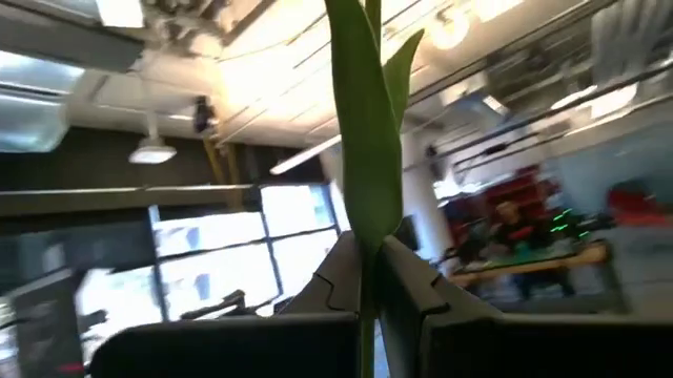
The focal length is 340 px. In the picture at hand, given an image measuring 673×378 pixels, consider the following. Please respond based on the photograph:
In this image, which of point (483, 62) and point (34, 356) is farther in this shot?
point (483, 62)

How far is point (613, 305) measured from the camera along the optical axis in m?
2.28

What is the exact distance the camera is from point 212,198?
14.467 feet

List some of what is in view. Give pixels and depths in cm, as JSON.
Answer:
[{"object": "stem", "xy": [366, 156], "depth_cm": 9.3}]

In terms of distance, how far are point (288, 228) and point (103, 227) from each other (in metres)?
2.26

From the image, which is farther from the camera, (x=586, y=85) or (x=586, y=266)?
(x=586, y=85)

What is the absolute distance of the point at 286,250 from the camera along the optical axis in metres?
4.87

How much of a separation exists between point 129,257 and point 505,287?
3730mm

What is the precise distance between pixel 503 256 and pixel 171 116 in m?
3.76

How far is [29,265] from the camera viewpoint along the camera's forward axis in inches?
122.66

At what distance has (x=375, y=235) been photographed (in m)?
0.10

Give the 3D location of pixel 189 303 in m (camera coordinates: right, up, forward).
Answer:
(-1.753, -1.313, 3.877)

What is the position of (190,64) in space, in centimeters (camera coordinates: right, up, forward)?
(-141.4, 115.8, 314.8)

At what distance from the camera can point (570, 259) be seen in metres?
2.44

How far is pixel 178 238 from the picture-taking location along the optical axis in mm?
4019

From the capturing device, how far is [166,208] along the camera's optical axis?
13.237ft

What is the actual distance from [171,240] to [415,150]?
3.38m

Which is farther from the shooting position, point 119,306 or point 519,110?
point 519,110
